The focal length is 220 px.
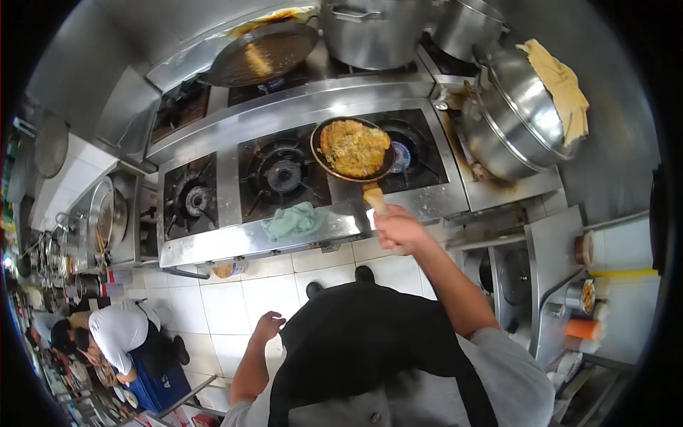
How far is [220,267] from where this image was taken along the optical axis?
3.790 feet

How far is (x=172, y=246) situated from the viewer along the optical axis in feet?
2.247

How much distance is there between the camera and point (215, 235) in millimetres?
713

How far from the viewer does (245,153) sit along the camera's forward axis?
0.717 meters

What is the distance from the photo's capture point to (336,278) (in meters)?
1.340

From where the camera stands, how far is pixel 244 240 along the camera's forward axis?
2.400 ft

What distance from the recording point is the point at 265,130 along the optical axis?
0.751 meters

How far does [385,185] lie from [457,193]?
0.822ft

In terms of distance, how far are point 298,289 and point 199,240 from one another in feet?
2.583

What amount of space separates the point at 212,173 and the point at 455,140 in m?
0.918

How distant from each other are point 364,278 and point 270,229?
0.839m

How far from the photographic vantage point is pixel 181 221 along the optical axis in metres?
0.711

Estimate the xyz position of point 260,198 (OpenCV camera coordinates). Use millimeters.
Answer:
(-238, -68, 687)

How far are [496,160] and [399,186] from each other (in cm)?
38.2

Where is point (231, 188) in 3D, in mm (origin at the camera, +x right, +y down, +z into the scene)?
(-360, -107, 706)

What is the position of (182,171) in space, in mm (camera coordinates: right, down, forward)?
(-619, -195, 725)

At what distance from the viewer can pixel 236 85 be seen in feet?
1.906

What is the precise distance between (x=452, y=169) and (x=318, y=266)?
97.6 cm
